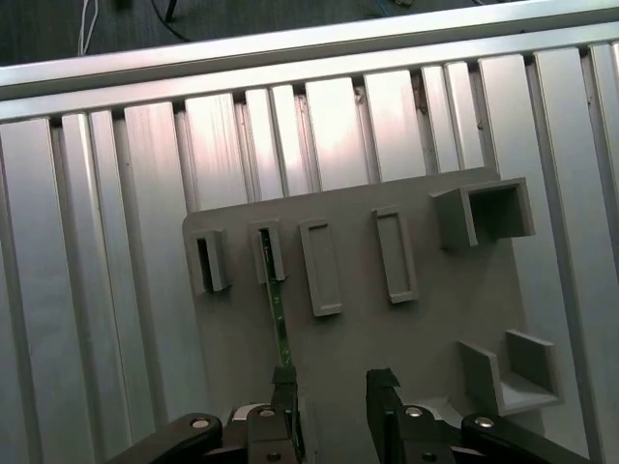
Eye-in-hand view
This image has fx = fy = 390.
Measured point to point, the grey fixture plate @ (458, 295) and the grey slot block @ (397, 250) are 52 millimeters apart.
